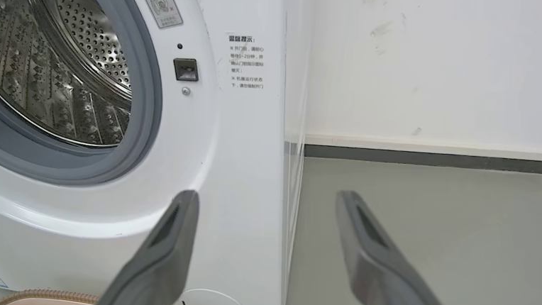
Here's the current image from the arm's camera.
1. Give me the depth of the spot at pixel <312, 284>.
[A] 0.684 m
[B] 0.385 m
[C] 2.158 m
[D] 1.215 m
A
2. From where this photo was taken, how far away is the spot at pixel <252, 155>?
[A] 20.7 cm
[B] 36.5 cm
B
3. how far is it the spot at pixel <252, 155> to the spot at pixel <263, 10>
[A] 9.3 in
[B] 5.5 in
B
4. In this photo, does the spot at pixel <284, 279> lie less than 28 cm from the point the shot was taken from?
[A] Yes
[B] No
B
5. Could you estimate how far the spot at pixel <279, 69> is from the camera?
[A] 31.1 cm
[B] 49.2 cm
A
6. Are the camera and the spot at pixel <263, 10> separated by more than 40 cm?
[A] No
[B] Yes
A
